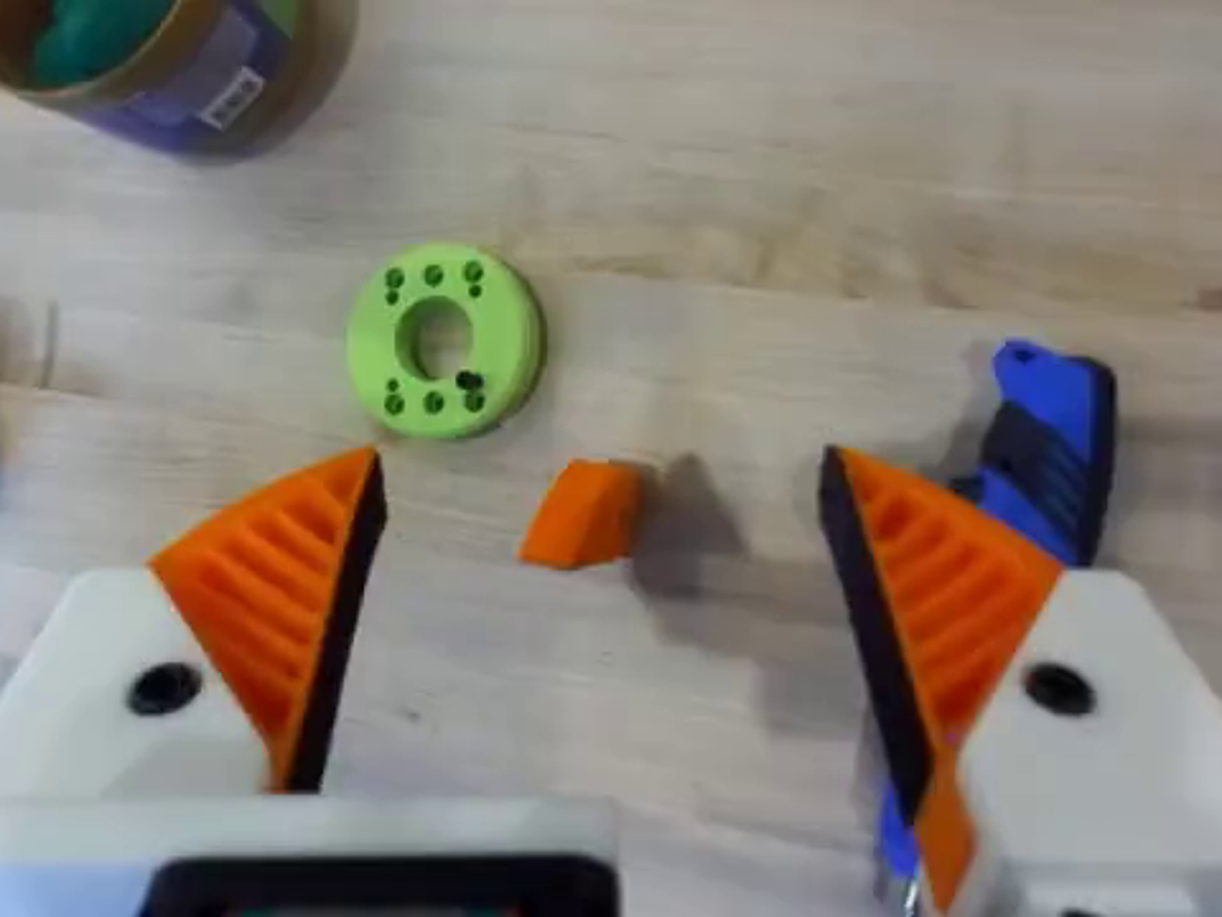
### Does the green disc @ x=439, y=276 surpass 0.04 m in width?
Yes.

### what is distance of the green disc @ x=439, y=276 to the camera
0.425 m.

